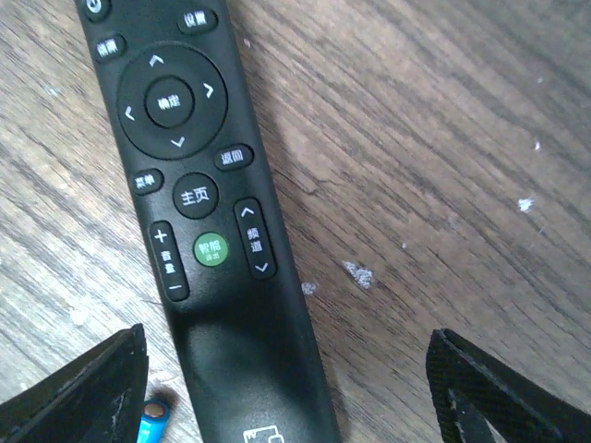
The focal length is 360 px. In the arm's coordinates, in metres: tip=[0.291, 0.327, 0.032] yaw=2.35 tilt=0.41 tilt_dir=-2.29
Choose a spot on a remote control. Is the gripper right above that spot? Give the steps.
Remote control: at (199, 231)
Going straight down, the gripper lands at: (299, 349)
Gap right in the picture ≈ -0.026 m
Gap up in the picture ≈ 0.032 m
Picture right, in the arm's axes = (cos(yaw), sin(yaw)) = (cos(2.35), sin(2.35)) = (-0.703, 0.711)
Picture up, in the arm's axes = (-sin(yaw), cos(yaw)) = (-0.711, -0.703)
Move = gap right * picture right + gap up * picture up = -0.026 * (-0.703, 0.711) + 0.032 * (-0.711, -0.703) = (-0.004, -0.041) m
New position = tip + move = (0.291, 0.327) + (-0.004, -0.041) = (0.287, 0.286) m
Distance to move = sqrt((-0.004)^2 + (-0.041)^2) = 0.041 m
Lined up (within 0.02 m)? 0.041 >= 0.02, so no
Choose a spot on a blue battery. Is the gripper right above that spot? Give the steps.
Blue battery: at (153, 425)
Going straight down, the gripper lands at: (299, 349)
Gap right in the picture ≈ -0.044 m
Gap up in the picture ≈ -0.028 m
Picture right, in the arm's axes = (cos(yaw), sin(yaw)) = (cos(2.35), sin(2.35)) = (-0.703, 0.711)
Picture up, in the arm's axes = (-sin(yaw), cos(yaw)) = (-0.711, -0.703)
Move = gap right * picture right + gap up * picture up = -0.044 * (-0.703, 0.711) + (-0.028) * (-0.711, -0.703) = (0.051, -0.012) m
New position = tip + move = (0.291, 0.327) + (0.051, -0.012) = (0.342, 0.315) m
Distance to move = sqrt(0.051^2 + (-0.012)^2) = 0.052 m
Lined up (within 0.02 m)? 0.052 >= 0.02, so no
